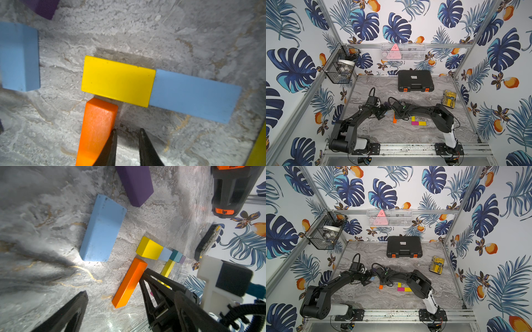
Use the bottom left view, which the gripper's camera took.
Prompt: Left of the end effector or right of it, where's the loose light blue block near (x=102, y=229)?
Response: Left

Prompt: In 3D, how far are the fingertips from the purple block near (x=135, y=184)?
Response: 0.107 meters

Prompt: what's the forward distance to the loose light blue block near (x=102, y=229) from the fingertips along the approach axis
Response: 0.024 meters

